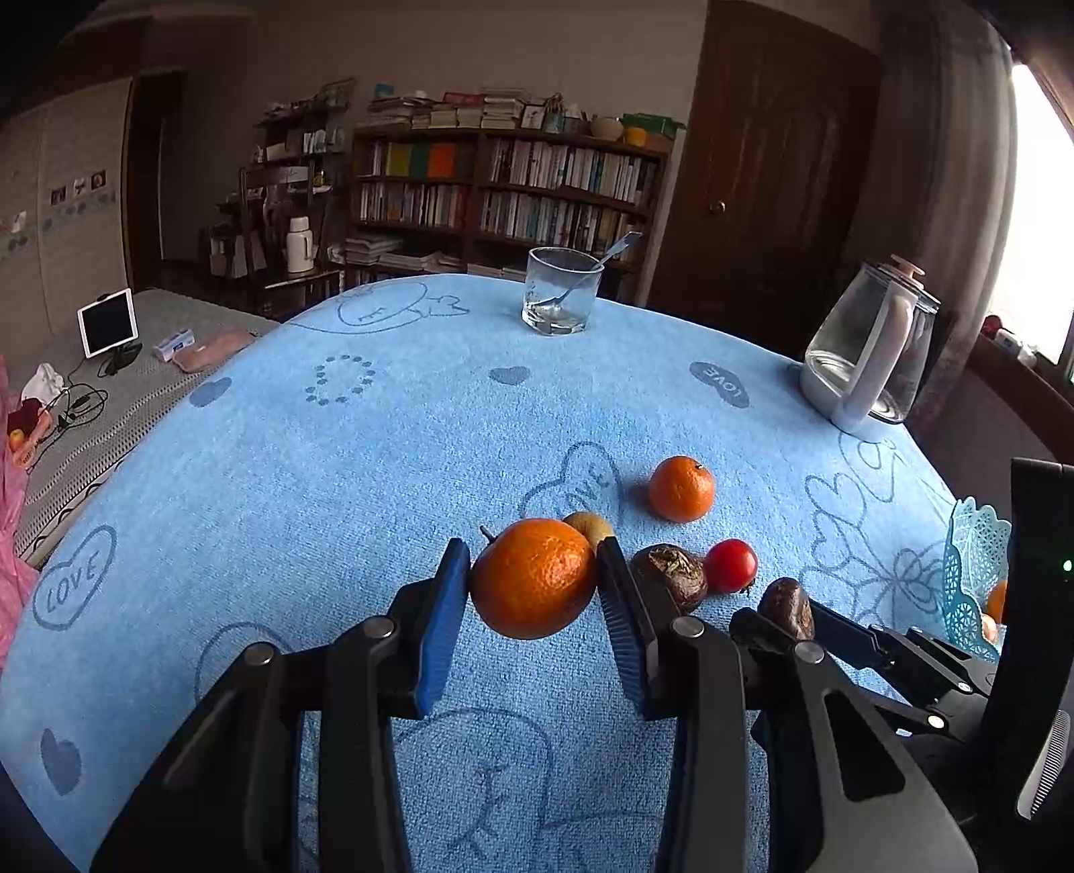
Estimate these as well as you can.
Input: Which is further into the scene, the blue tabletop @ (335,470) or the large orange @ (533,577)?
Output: the blue tabletop
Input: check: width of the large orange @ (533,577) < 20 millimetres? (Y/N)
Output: N
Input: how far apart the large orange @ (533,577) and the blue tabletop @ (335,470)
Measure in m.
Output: 0.155 metres
